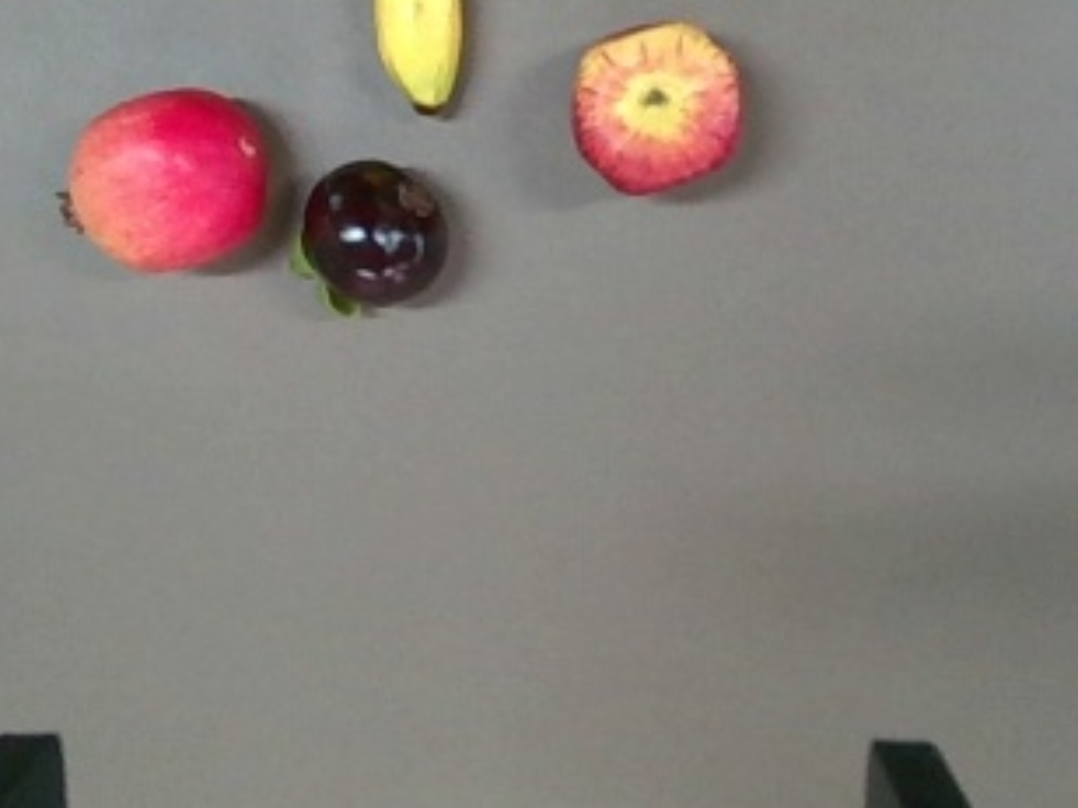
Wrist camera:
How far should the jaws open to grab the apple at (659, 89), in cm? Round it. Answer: 6 cm
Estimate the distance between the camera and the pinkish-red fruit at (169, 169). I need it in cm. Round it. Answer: 53 cm
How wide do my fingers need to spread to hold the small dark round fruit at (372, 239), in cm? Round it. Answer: 6 cm
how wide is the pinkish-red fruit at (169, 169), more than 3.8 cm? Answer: yes
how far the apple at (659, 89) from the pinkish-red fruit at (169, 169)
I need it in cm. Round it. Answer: 19 cm
